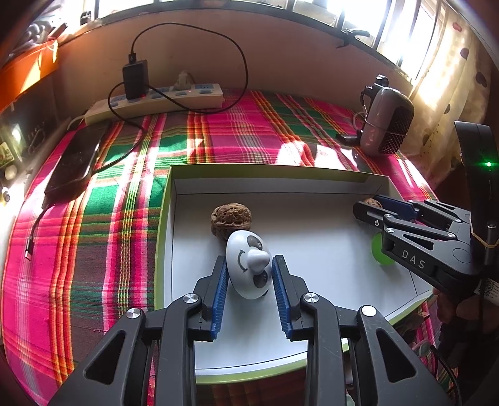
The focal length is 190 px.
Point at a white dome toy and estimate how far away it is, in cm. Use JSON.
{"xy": [248, 255], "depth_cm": 11.2}
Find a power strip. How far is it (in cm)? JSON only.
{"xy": [201, 96], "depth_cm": 26.4}
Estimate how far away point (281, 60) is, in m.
0.331
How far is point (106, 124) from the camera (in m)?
0.217
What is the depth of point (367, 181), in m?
0.190
